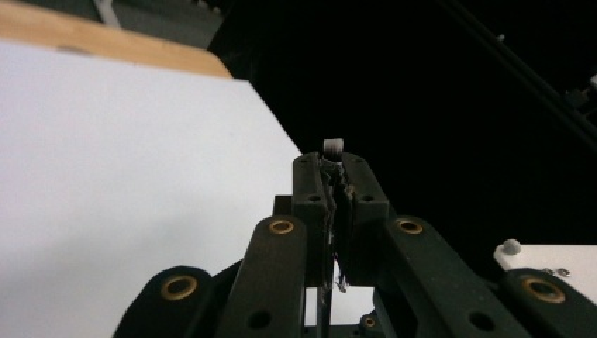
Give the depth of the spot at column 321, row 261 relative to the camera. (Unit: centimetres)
It's roughly 8 cm from the lens.
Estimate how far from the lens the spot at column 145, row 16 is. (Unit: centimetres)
I'd estimate 163 cm.
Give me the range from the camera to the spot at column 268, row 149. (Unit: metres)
That's 0.44 m.
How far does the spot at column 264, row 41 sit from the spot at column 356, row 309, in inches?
My estimate is 50 in.
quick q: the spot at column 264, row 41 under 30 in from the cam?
no
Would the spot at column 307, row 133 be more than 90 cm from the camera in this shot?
yes
